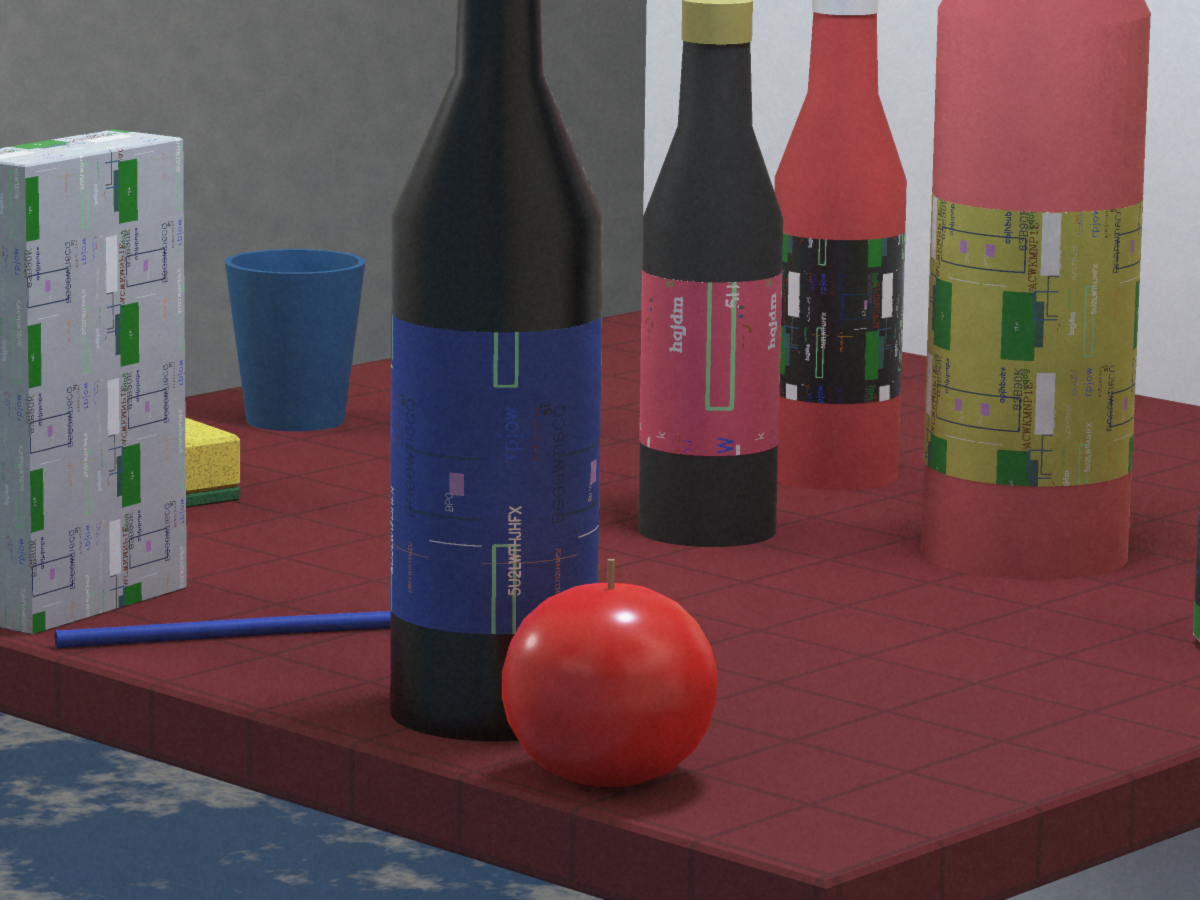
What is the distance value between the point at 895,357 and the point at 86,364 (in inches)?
16.74

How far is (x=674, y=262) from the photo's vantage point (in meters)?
1.793

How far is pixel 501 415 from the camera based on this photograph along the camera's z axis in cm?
150.0

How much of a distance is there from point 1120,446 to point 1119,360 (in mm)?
37

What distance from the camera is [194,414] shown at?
6.766 feet

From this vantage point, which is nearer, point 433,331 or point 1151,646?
point 433,331

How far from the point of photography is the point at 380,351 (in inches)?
215.70

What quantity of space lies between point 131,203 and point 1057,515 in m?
0.405

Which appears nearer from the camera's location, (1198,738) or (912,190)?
(1198,738)

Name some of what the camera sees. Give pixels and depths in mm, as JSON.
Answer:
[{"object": "cup", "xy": [295, 334], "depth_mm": 2011}, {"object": "box", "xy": [91, 377], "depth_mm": 1667}]

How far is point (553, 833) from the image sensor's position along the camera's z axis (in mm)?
1458

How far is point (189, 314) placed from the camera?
5218 mm

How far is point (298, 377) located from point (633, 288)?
3821 millimetres

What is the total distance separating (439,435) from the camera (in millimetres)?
1507

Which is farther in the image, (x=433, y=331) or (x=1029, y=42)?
(x=1029, y=42)

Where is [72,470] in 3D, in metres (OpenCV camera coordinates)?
(-0.207, 0.008, 1.665)

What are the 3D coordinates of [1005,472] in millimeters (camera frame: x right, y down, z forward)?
(168, 9, 1759)

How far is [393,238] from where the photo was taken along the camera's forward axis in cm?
151.5
